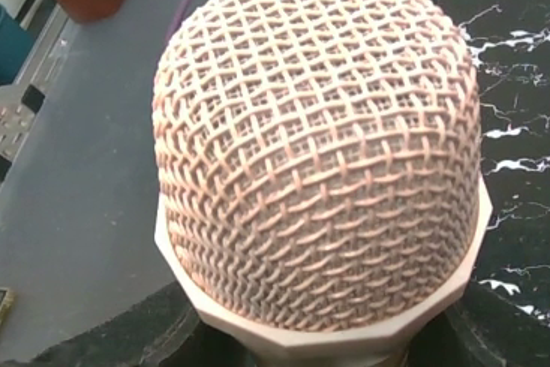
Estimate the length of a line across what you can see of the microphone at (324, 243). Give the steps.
Real span ≈ 4.8 cm
Edges: (161, 248), (480, 240)
Span in the image = sqrt((480 - 161)^2 + (248 - 240)^2) = 319 px
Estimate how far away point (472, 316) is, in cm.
8.9
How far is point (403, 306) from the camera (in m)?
0.079
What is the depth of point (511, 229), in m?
0.457
